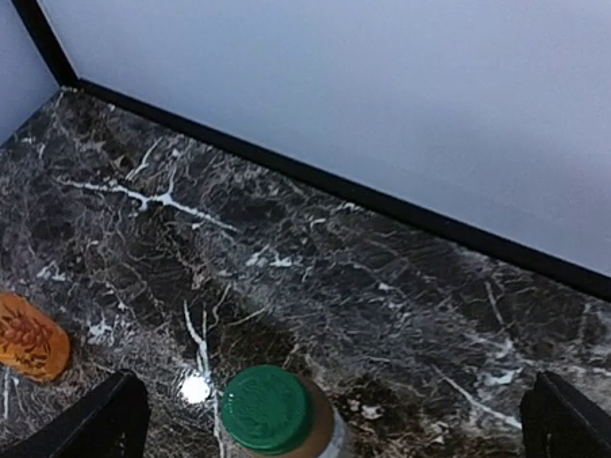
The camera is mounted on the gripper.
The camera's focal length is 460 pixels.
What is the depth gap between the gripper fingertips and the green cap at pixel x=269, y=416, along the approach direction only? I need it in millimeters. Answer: About 51 millimeters, forward only.
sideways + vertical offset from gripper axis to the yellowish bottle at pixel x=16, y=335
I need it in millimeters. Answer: You'd move 266 millimeters to the left and 169 millimeters down.
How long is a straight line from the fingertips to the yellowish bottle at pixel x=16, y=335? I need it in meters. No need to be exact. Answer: 0.35 meters.
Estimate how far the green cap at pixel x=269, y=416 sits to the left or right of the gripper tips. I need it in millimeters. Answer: 29 millimeters to the left, more or less.
